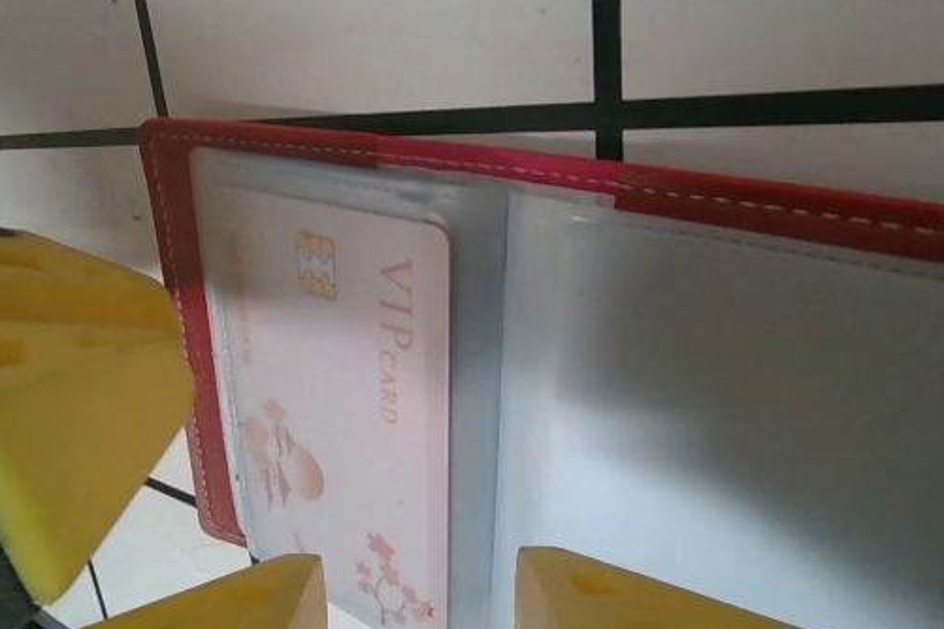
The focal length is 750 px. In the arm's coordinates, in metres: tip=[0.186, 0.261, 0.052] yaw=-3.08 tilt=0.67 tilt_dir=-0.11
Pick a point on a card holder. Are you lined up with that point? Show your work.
Card holder: at (592, 194)
Where the gripper would land, going straight down: (547, 471)
Gap right in the image ≈ 0.005 m
Gap up in the image ≈ 0.044 m
Image right, in the arm's axes = (cos(yaw), sin(yaw)) = (cos(-3.08), sin(-3.08)) = (-0.998, -0.062)
Image up, in the arm's axes = (-sin(yaw), cos(yaw)) = (0.062, -0.998)
Move = gap right * image right + gap up * image up = 0.005 * (-0.998, -0.062) + 0.044 * (0.062, -0.998) = (-0.002, -0.044) m
New position = tip + move = (0.186, 0.261) + (-0.002, -0.044) = (0.184, 0.217) m
Length of the move = sqrt((-0.002)^2 + (-0.044)^2) = 0.044 m
Lined up (within 0.02 m)? 0.044 >= 0.02, so no
